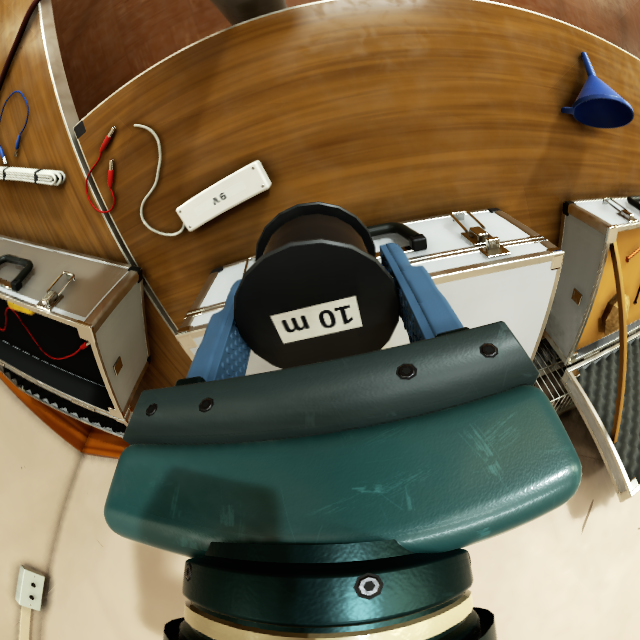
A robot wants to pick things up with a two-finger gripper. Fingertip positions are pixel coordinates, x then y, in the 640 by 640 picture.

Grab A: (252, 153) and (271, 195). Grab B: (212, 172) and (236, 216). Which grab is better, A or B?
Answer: B

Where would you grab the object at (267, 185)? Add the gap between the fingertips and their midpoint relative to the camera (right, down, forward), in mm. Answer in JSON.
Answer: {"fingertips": [[212, 175], [234, 213]], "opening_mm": 62, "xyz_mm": [-128, -167, 330]}

